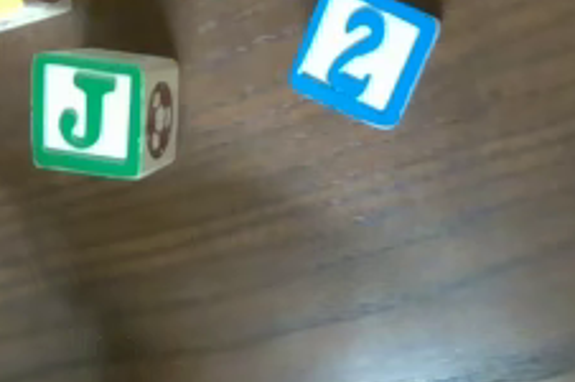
Query: How wide is the green cube at pixel (x=103, y=92) where the fingers would close on it?
Result: 3.7 cm
